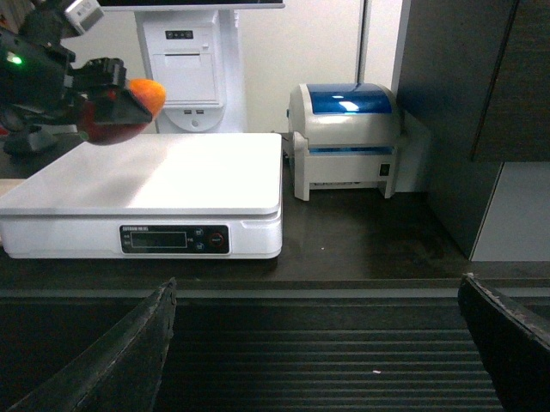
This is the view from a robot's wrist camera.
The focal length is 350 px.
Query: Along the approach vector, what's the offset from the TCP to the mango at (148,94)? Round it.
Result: 28cm along the approach axis.
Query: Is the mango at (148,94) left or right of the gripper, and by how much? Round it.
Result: Looks like 14cm to the left.
